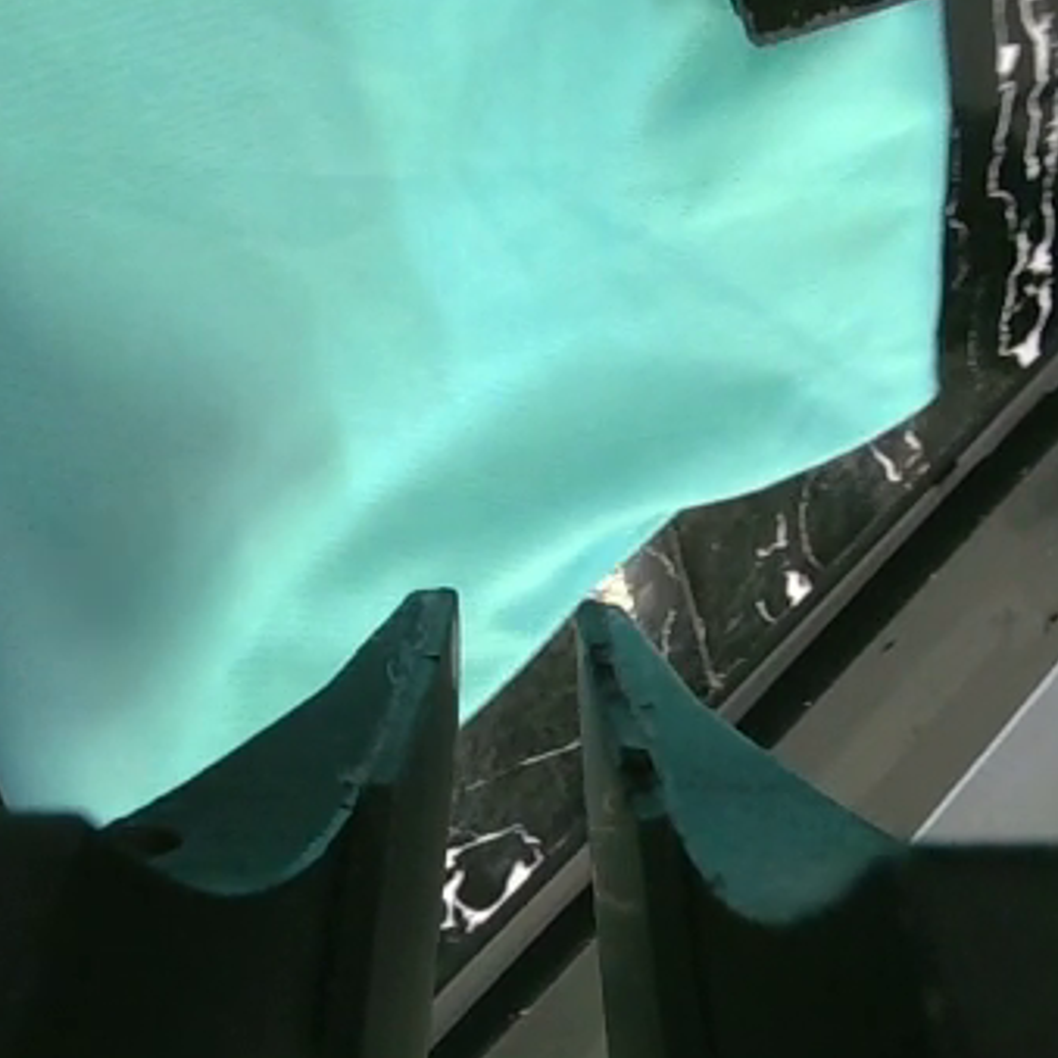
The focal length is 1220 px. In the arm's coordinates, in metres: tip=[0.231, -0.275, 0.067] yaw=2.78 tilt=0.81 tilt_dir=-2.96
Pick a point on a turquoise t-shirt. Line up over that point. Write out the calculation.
Turquoise t-shirt: pixel (294, 198)
Where the gripper would land: (331, 501)
Gap right in the image ≈ -0.003 m
Gap up in the image ≈ 0.045 m
Image right, in the arm's axes = (cos(yaw), sin(yaw)) = (cos(2.78), sin(2.78)) = (-0.935, 0.354)
Image up, in the arm's axes = (-sin(yaw), cos(yaw)) = (-0.354, -0.935)
Move = gap right × image right + gap up × image up = -0.003 × (-0.935, 0.354) + 0.045 × (-0.354, -0.935) = (-0.013, -0.043) m
Goal = tip + move = (0.231, -0.275) + (-0.013, -0.043) = (0.218, -0.318) m
Distance to move = √((-0.013)² + (-0.043)²) = 0.045 m
Lined up to begin with (within 0.02 m)? 0.045 ≥ 0.02, so no
